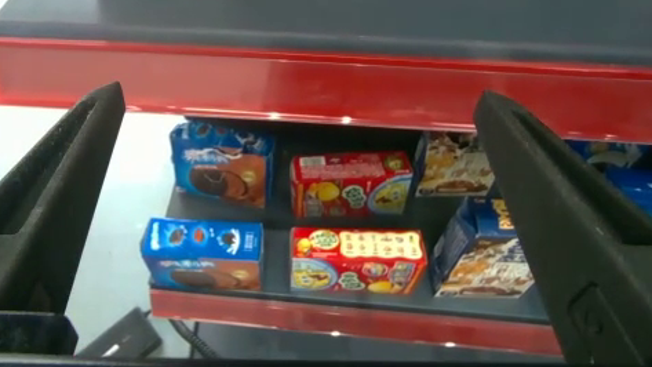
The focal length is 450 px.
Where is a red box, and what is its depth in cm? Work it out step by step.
Location: (348, 260)
Endpoints: (292, 259), (426, 262)
Span in the image = sqrt((426 - 292)**2 + (262 - 259)**2) = 134 px
Actual span ~ 14.5 cm
Depth = focal length * actual span / span in the image = 450 * 14.5 / 134 = 48.7 cm
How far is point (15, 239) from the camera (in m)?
0.076
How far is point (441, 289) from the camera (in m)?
0.517
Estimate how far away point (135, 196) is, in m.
1.224
